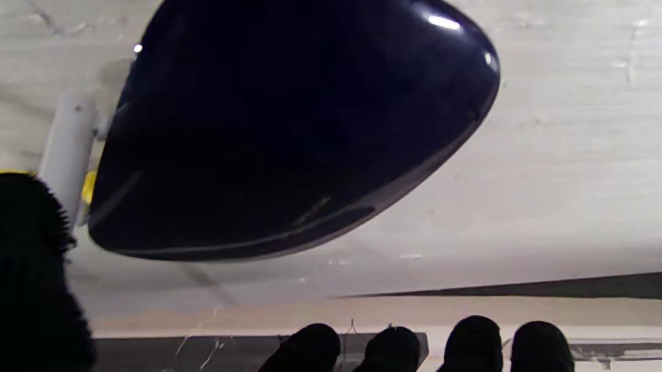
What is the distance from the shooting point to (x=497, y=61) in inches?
6.36

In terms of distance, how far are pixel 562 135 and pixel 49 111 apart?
23.6cm

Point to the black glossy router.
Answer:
(299, 105)

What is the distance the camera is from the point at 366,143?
0.169 m

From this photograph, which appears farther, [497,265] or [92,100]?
[497,265]

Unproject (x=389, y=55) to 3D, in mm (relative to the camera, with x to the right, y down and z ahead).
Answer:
(20, -45, 142)

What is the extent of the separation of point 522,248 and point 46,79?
35.6 cm

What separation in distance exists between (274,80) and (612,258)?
0.417 m

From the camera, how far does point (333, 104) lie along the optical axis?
15.0 cm

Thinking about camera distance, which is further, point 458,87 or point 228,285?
point 228,285

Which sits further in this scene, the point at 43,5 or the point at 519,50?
the point at 519,50

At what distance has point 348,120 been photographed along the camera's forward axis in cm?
15.7

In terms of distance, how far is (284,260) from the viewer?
32.0 cm

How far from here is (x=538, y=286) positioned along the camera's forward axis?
465 millimetres

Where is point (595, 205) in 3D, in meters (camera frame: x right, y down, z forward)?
(0.185, 0.014, 0.294)

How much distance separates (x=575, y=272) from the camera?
43.8cm

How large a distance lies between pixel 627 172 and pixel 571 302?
0.271 m

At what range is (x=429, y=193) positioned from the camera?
25.1 cm
